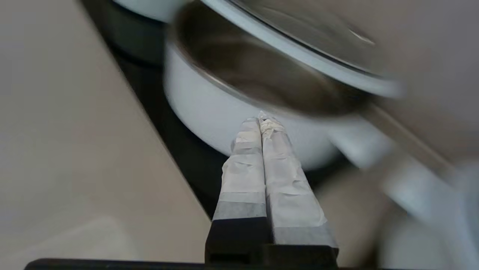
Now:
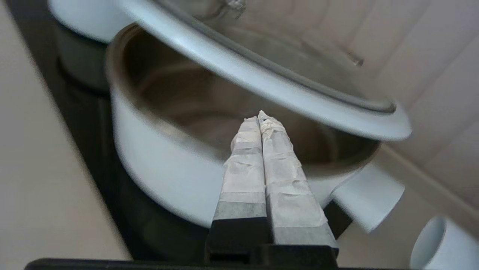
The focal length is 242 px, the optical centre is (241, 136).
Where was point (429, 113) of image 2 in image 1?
[426, 83]
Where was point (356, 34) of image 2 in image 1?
[368, 11]
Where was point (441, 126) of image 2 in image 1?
[435, 94]
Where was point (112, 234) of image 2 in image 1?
[170, 156]
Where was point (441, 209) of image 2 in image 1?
[428, 165]
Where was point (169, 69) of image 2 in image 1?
[204, 40]
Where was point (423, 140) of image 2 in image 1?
[419, 106]
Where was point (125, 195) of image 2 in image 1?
[176, 132]
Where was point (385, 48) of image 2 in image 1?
[393, 24]
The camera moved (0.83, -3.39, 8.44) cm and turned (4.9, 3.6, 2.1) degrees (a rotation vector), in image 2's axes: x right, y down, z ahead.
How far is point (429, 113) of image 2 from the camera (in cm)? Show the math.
Same point in image 1: (426, 83)
Lens distortion: small
Without the rotation = (426, 83) rotated by (-4.9, -3.6, -2.1) degrees = (399, 100)
Parallax in x = 399 - 429 = -30 px
Pixels from centre = 399 - 241 = 158 px
Depth = (focal length * move right - pixels from centre * move ahead) / parallax = (242 * 0.83 - 158 * 8.44) / (-30) = (200.86 - 1333.52) / (-30) = -1132.66 / (-30) = 37.8 cm
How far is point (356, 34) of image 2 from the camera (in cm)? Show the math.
Same point in image 1: (368, 11)
Lens distortion: small
Without the rotation = (368, 11) rotated by (-4.9, -3.6, -2.1) degrees = (341, 35)
Parallax in x = 341 - 356 = -15 px
Pixels from centre = 341 - 241 = 100 px
Depth = (focal length * move right - pixels from centre * move ahead) / parallax = (242 * 0.83 - 100 * 8.44) / (-15) = (200.86 - 844) / (-15) = -643.14 / (-15) = 42.9 cm
